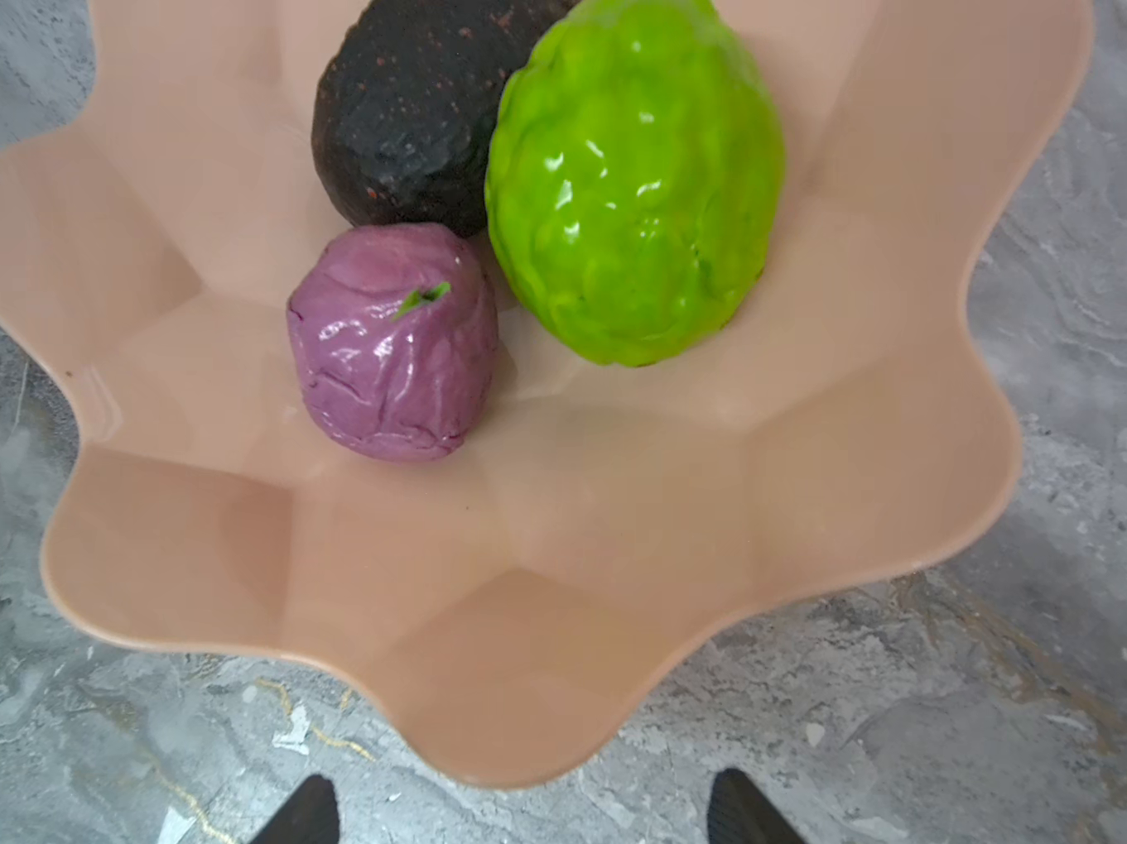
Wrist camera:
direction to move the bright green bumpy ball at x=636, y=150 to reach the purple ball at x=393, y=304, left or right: left
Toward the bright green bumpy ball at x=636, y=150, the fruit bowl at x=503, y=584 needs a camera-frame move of 2.7 centimetres to the right, 8.5 centimetres up and 3.2 centimetres back.
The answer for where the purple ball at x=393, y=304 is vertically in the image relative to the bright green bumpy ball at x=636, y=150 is down.
